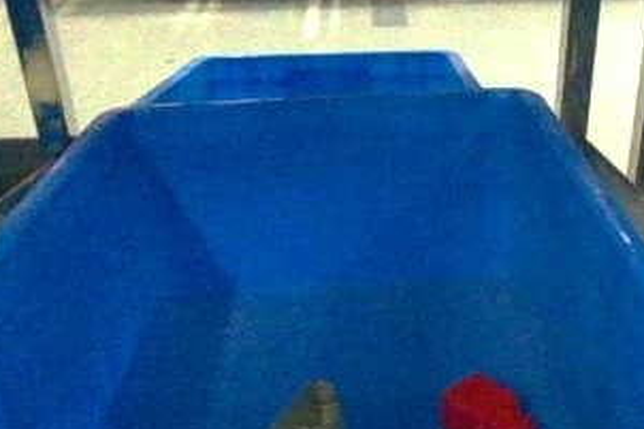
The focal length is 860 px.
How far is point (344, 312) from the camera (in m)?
0.681
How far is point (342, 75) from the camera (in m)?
1.104
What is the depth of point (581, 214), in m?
0.489
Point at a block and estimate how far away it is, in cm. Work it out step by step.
Pixel: (485, 410)
Edges: (440, 412), (529, 412)
Span in the image = 529 - 440 = 89 px
Actual span ≈ 5.5 cm
Depth = focal length · actual span / span in the image = 860 · 5.5 / 89 = 53.1 cm
